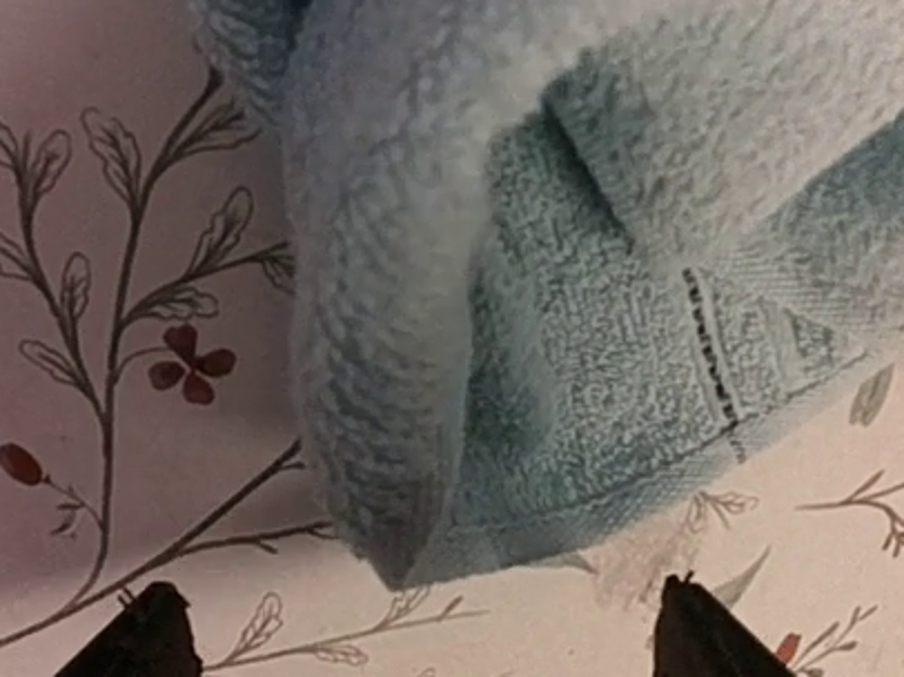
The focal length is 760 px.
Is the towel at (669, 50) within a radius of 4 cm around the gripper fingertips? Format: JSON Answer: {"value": false}
